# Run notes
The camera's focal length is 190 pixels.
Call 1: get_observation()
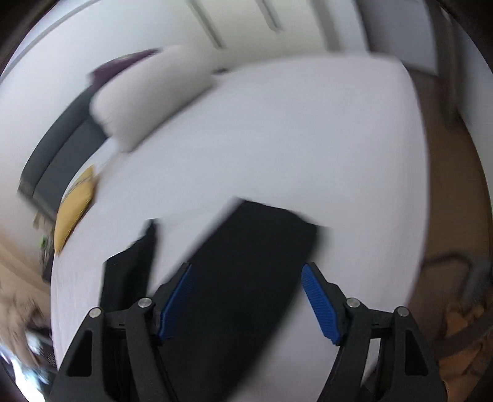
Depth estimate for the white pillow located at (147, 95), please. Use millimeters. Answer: 723 mm
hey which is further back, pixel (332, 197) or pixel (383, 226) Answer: Pixel (332, 197)
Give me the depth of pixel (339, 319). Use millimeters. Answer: 69 mm
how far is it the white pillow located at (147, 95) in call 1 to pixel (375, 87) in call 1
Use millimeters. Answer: 966 mm
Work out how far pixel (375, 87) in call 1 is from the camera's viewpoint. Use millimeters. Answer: 390 mm
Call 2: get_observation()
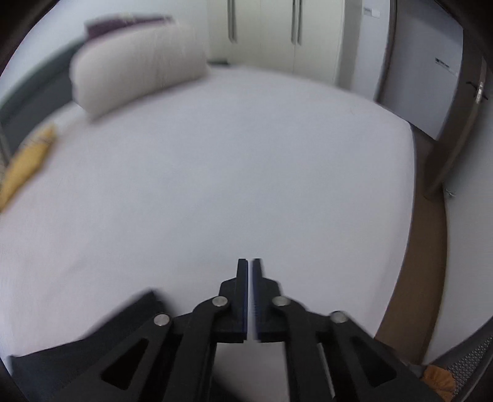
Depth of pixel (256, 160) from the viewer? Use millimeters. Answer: 309 mm
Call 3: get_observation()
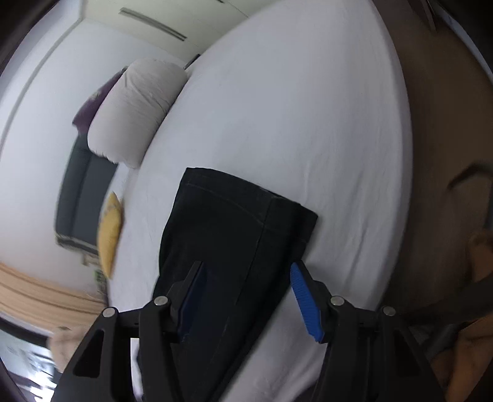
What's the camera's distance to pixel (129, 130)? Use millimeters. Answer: 840 mm
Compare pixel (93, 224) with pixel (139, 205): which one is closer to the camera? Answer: Pixel (139, 205)
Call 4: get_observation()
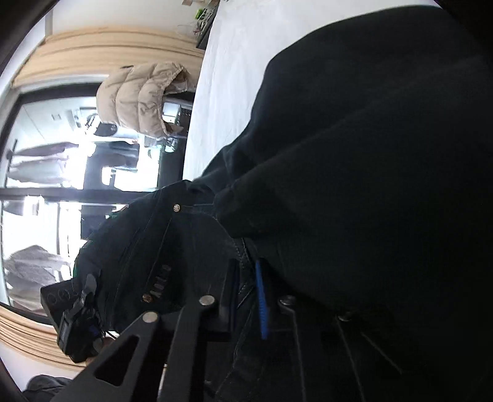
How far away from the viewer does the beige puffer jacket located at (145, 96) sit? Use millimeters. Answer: 901 mm
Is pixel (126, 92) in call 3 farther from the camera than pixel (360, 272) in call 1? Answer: Yes
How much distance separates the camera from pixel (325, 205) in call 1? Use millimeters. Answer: 246 mm
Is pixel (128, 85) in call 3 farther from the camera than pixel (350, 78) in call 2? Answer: No
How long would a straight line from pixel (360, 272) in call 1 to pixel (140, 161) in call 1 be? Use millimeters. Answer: 801 mm
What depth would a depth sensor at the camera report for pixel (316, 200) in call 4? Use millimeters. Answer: 83 mm
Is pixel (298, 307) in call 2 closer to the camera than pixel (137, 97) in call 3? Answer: Yes
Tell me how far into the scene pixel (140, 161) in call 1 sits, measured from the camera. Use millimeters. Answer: 674 mm
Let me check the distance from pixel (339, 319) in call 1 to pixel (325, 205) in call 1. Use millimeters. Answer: 198 mm
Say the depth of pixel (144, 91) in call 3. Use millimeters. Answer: 808 mm
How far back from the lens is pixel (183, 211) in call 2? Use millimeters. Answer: 242 mm
